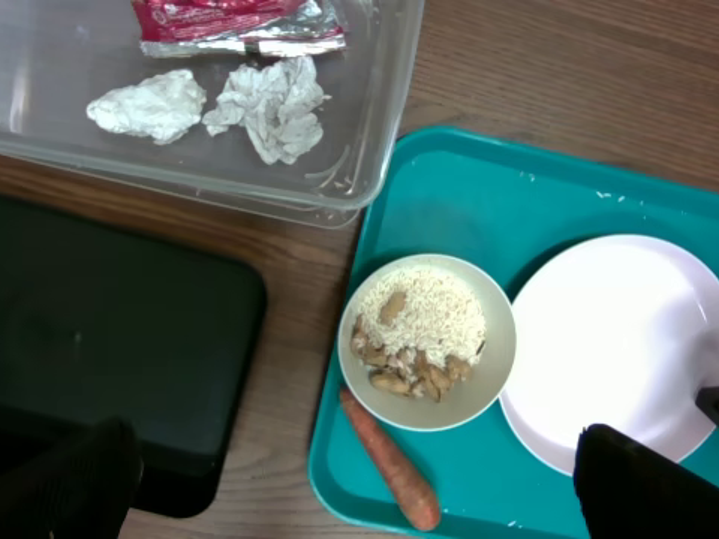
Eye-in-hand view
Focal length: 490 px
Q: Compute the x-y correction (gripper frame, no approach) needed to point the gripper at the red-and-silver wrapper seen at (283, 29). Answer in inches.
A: It's 1.9in to the left and 2.9in up.
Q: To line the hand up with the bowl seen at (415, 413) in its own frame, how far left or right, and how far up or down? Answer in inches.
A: In the gripper frame, pointing the fingers straight at the bowl seen at (415, 413) calls for a shift of 1.5in to the right and 6.5in down.
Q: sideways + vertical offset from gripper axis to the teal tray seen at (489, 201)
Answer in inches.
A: The gripper should go 3.8in to the right and 1.6in down.
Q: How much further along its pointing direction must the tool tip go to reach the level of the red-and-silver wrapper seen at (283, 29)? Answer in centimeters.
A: Around 27.2cm forward.
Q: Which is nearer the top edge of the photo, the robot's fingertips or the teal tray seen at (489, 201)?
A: The teal tray seen at (489, 201) is closer to the top edge than the robot's fingertips.
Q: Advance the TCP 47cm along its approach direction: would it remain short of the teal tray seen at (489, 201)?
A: no
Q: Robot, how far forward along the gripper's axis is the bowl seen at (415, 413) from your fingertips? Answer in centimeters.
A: 18.9cm ahead.
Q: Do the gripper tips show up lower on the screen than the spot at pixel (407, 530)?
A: No.
